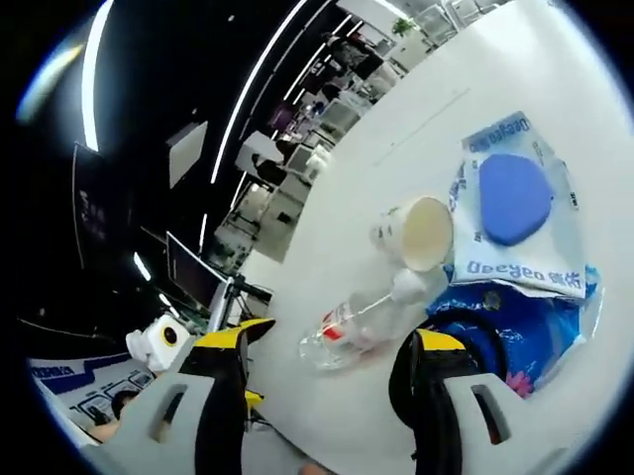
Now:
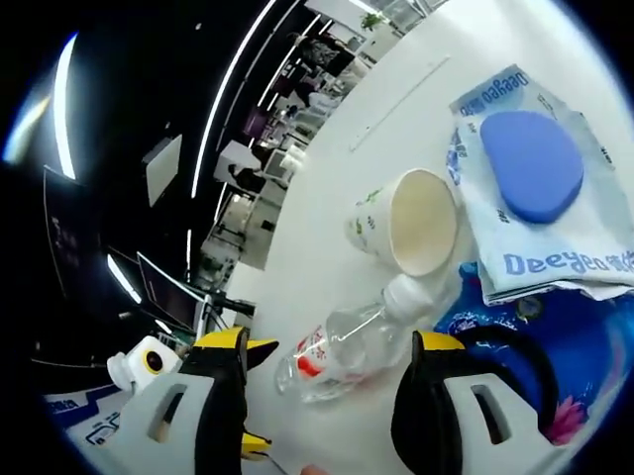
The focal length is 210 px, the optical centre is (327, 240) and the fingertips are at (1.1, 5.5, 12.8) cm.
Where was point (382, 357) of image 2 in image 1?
[386, 332]
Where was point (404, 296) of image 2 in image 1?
[407, 285]
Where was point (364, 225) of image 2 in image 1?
[384, 232]
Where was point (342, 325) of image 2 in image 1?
[360, 302]
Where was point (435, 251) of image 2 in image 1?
[433, 255]
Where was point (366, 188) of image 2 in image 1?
[385, 199]
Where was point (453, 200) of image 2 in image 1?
[451, 221]
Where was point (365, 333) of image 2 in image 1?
[374, 312]
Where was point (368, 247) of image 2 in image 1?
[385, 248]
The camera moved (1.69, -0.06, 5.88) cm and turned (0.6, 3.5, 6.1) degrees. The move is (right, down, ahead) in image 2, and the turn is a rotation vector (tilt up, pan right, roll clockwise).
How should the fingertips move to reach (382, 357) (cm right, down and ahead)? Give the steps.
Same point in image 1: (386, 332)
Lens distortion: too large to triangulate
Depth by eye ≈ 14.2 cm
Right of the camera ≈ 4.3 cm
Down from the camera ≈ 9.2 cm
Offset = (right, down, depth) - fingertips = (4.3, 9.2, 14.2) - (1.1, 5.5, 12.8) = (3.2, 3.7, 1.4) cm
Between the fingers? no
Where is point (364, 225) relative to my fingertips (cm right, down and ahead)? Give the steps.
Same point in image 1: (384, 232)
Lens distortion: small
Without the rotation = (384, 232) rotated by (-0.6, -3.5, -6.1) degrees = (369, 229)
Disparity in x = 369 - 364 = 5 px, too small to triangulate
Depth by eye ≈ 15.2 cm
Right of the camera = (x - centre x) · depth / focal length = (364 - 327) · 15.2 / 210 = 2.7 cm
Down from the camera = (y - centre y) · depth / focal length = (225 - 240) · 15.2 / 210 = -1.1 cm
Offset = (right, down, depth) - fingertips = (2.7, -1.1, 15.2) - (1.1, 5.5, 12.8) = (1.6, -6.6, 2.4) cm
Between the fingers? no
